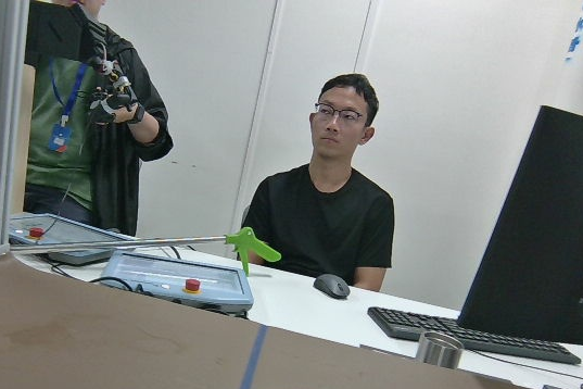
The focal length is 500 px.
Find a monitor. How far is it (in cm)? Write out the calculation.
Location: (528, 292)
Edge pixels: (522, 335), (555, 108)
Size in pixels = √((555 − 522)² + (335 − 108)²) = 229 px
Real size ≈ 31.9 cm
Depth = focal length × real size ÷ size in pixels = 500 × 31.9 ÷ 229 = 69.7 cm
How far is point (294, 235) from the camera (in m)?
1.54
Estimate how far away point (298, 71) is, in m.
2.43
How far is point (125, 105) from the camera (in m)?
1.41
